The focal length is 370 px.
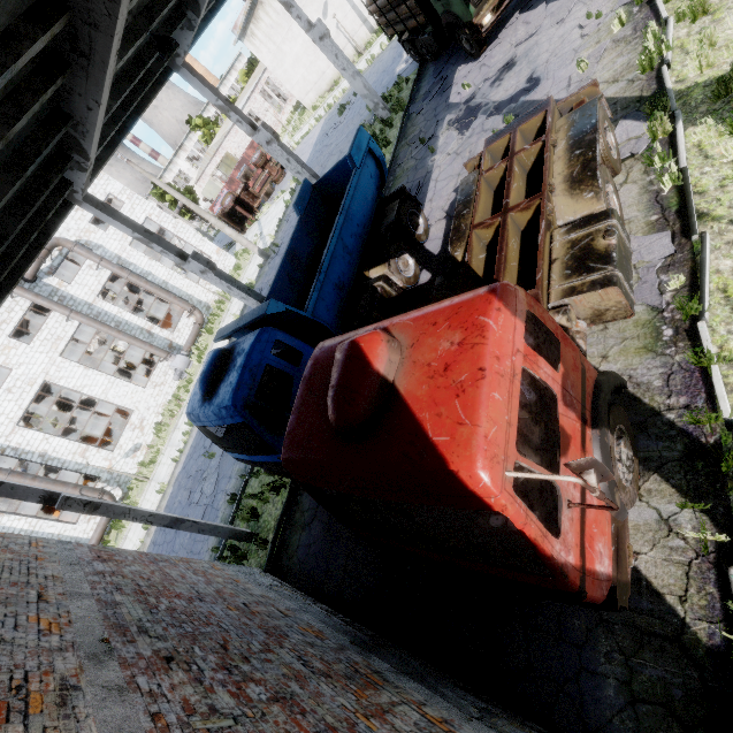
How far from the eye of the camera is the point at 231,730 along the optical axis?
2.91m

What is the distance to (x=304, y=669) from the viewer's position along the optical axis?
14.4 feet

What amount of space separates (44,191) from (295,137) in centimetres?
3552

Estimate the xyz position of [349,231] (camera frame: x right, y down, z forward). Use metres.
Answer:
(-0.42, -3.29, 8.99)

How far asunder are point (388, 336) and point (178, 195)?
72.7 ft

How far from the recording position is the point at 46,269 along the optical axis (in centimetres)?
2306

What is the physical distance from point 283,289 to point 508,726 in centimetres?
971

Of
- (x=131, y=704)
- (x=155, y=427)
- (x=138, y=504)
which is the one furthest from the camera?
(x=155, y=427)

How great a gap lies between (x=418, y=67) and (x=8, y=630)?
77.3ft

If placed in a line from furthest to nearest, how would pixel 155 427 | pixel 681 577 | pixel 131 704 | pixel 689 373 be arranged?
pixel 155 427, pixel 689 373, pixel 681 577, pixel 131 704

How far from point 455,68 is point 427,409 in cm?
1791

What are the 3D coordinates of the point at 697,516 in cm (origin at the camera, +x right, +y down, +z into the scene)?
(385, 174, 428)

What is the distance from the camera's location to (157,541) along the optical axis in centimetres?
1638

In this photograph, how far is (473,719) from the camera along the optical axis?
4201mm

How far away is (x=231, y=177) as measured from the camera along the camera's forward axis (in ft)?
116

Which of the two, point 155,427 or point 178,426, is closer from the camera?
point 178,426

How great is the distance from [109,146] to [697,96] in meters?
13.9

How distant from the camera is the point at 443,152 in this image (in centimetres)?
1275

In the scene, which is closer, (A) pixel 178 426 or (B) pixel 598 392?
(B) pixel 598 392

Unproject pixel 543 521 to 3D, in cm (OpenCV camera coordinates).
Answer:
(148, 130, 309)

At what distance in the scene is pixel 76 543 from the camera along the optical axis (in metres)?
7.52

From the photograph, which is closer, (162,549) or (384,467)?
(384,467)

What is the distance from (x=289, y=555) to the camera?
9319mm
